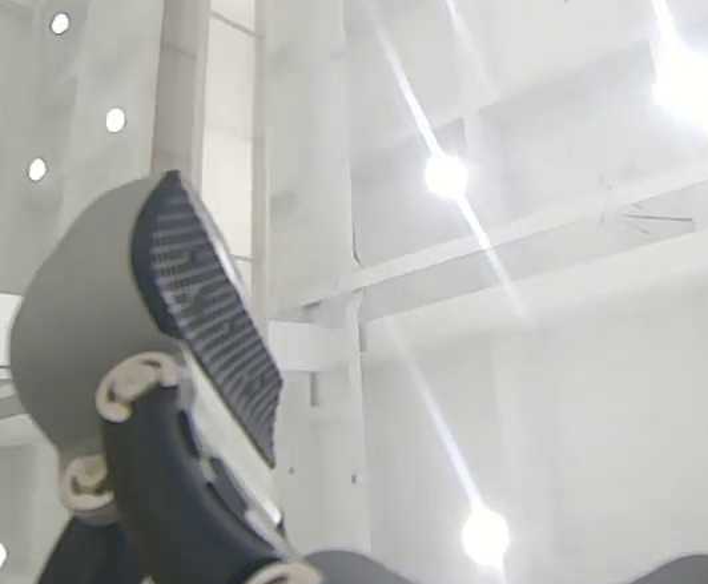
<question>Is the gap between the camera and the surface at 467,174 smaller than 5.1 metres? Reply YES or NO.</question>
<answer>NO.</answer>
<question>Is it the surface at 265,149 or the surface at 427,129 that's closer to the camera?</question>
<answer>The surface at 427,129 is nearer.</answer>
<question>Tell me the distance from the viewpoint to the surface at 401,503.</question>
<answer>The camera is 7.65 metres from the surface at 401,503.</answer>
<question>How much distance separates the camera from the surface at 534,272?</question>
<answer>About 6.69 metres from the camera.</answer>
